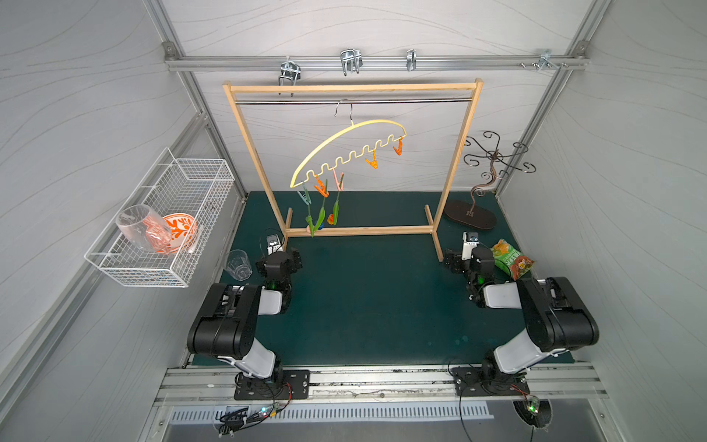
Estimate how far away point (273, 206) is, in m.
0.932
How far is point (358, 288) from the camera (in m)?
0.934
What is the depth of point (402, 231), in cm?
107.6
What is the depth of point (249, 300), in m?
0.496
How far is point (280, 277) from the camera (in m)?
0.731
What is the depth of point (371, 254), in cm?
102.5
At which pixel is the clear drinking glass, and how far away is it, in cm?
(238, 265), 97.1 cm
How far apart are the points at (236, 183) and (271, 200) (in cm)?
39.4
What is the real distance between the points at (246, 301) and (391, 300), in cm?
53.3
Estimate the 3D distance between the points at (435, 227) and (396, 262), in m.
0.212
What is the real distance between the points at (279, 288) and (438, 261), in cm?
58.4
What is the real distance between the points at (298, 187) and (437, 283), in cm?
63.7
